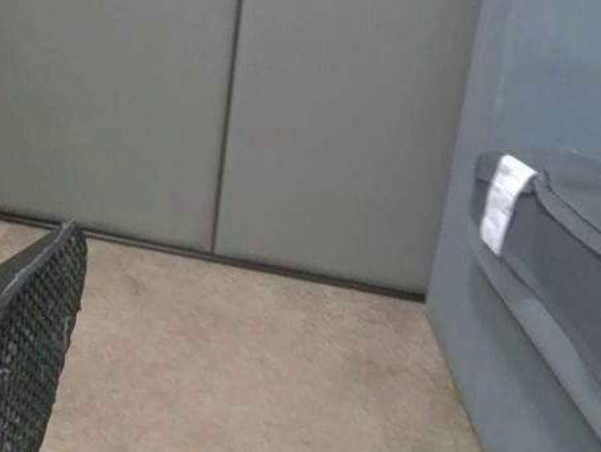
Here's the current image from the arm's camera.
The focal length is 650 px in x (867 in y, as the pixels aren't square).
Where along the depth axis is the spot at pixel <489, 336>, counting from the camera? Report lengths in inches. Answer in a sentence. The z-distance from the camera to the spot at pixel <489, 336> is 34.3 inches.
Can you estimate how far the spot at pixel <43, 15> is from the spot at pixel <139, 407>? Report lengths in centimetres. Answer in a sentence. In the real scene, the spot at pixel <139, 407> and the spot at pixel <43, 15> are separated by 54.7 centimetres, point to point.
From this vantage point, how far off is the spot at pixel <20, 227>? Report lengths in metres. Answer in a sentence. Relative to the camera, the spot at pixel <20, 227> sits at a depth of 1.130 metres.
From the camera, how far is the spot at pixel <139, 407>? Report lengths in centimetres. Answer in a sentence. The spot at pixel <139, 407> appears at a camera distance of 78.9 centimetres.
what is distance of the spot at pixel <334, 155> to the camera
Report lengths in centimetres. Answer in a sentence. The estimated depth of the spot at pixel <334, 155> from the camera is 112.8 centimetres.
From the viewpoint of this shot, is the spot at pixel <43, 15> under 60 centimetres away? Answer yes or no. no
